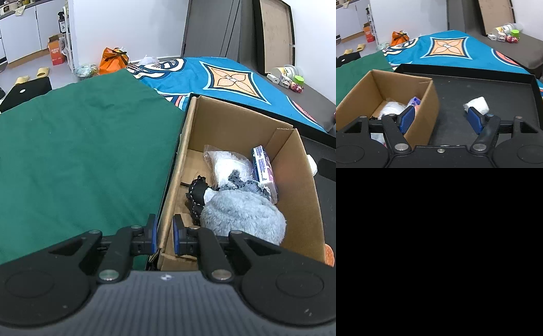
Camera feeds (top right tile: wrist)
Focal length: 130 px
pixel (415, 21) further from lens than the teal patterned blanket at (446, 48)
Yep
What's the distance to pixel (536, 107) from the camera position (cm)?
Approx. 25.6 centimetres
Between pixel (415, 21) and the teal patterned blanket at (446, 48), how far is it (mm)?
Approx. 1105 millimetres
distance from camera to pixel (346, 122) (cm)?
Approx. 20.1 centimetres
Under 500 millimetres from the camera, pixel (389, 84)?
Yep
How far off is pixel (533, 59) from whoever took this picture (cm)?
Approx. 46.0 centimetres
